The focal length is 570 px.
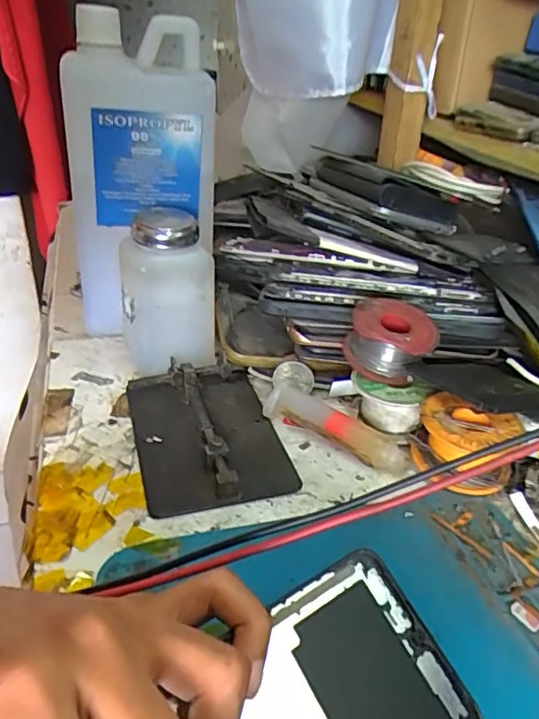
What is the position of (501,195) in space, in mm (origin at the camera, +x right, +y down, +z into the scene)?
(161, -113, 394)

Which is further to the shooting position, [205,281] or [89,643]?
[205,281]

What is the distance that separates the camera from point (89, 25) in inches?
13.92

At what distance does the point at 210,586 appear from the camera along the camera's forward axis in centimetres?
18.8

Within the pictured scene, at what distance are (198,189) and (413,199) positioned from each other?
150mm

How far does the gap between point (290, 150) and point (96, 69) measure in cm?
25.8

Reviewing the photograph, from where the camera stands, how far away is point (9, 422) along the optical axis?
1559mm

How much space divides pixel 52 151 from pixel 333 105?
996 millimetres

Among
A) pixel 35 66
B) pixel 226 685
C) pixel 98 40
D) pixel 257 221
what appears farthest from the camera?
pixel 35 66

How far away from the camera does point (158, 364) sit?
1.234 feet

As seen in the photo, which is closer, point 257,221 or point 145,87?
point 145,87

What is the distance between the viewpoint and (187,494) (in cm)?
28.8

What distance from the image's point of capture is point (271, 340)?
1.345 ft

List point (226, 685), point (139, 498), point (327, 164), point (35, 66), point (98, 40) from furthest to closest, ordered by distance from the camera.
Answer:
point (35, 66) → point (327, 164) → point (98, 40) → point (139, 498) → point (226, 685)

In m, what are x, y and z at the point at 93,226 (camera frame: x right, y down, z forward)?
(-0.120, -0.091, 0.389)

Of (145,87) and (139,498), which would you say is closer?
(139,498)

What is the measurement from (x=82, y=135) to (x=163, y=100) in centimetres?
5.7

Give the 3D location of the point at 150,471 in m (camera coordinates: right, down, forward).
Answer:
(-0.064, 0.060, 0.305)

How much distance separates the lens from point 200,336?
15.09 inches

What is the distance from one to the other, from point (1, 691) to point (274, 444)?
0.674 ft

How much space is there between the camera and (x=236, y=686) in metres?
0.152

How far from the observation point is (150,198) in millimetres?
389

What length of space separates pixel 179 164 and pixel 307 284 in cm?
11.7
